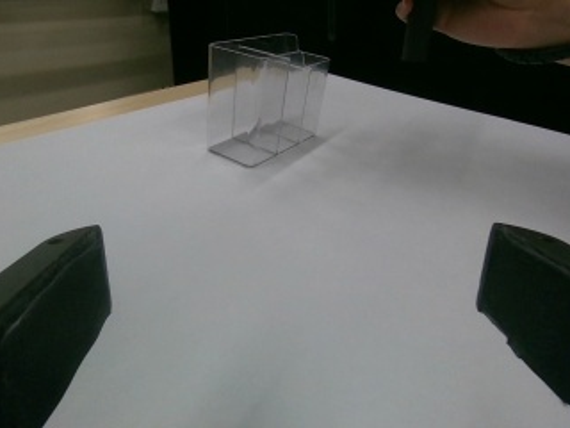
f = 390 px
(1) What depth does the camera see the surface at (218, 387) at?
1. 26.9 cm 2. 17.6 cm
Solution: 2
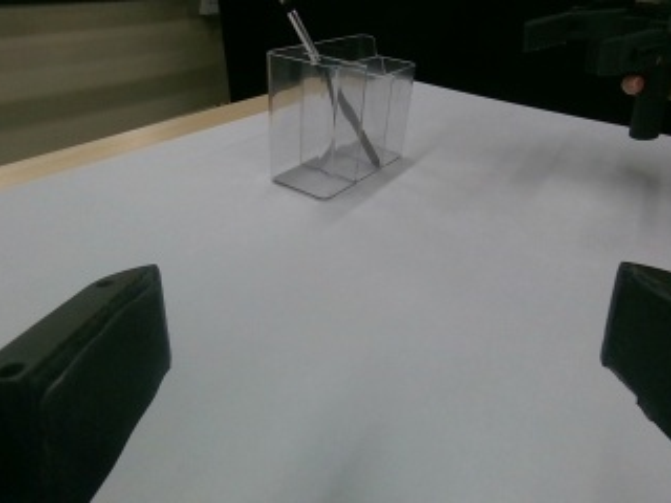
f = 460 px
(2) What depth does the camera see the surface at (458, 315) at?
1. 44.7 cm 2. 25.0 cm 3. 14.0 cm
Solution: 2
